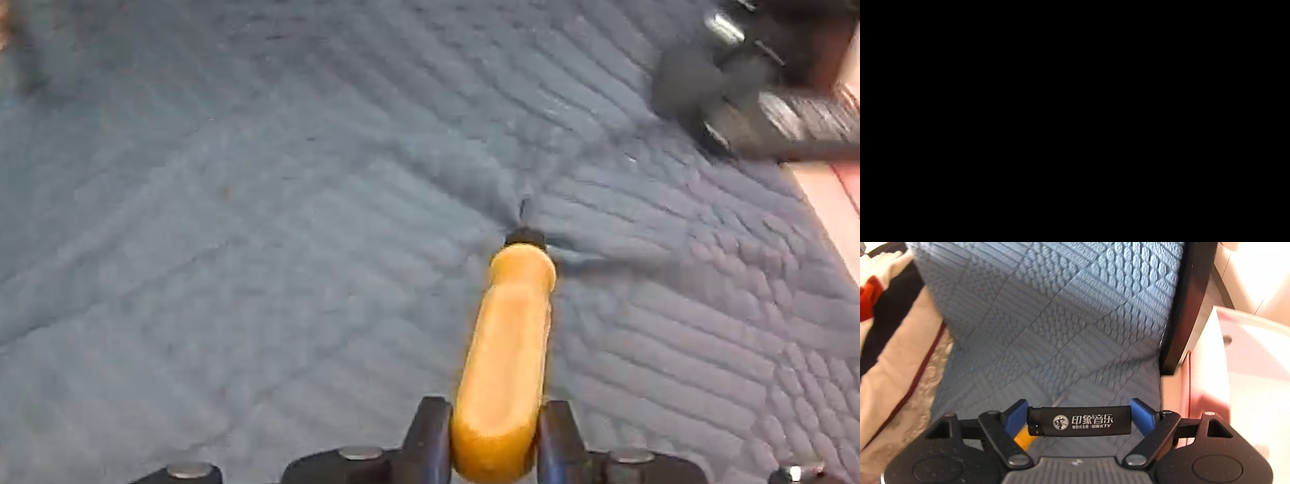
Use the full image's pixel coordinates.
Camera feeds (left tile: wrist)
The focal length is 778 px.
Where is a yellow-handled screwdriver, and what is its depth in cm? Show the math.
Position in the image: (504, 366)
Opposite edges: (464, 358), (545, 370)
Size in pixels = √((545 - 464)² + (370 - 358)²) = 82 px
Actual size ≈ 1.6 cm
Distance = focal length × actual size / size in pixels = 778 × 1.6 / 82 = 15.2 cm
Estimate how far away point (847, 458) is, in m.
0.245
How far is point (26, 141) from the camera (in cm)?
25.9
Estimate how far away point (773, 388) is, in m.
0.262
